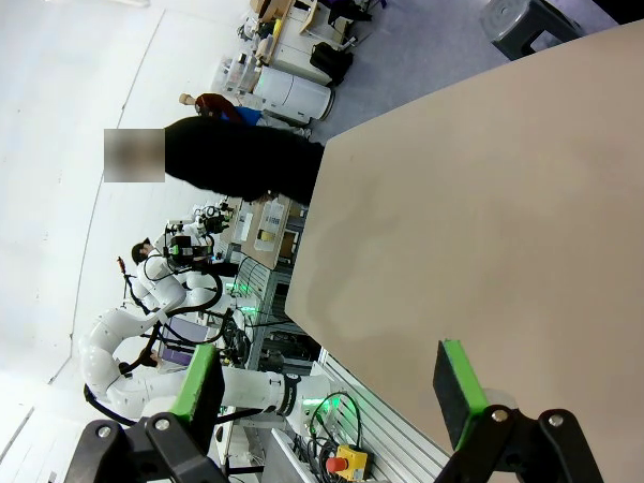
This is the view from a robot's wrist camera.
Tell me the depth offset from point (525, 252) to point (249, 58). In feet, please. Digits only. 13.9
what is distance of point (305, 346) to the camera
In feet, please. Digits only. 8.6
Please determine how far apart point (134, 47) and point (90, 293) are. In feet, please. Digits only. 11.6
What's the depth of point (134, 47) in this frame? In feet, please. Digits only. 15.2
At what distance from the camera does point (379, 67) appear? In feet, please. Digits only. 10.7
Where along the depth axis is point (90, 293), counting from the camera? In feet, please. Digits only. 15.4
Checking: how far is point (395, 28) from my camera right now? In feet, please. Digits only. 10.2
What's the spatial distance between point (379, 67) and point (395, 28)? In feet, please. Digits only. 1.3
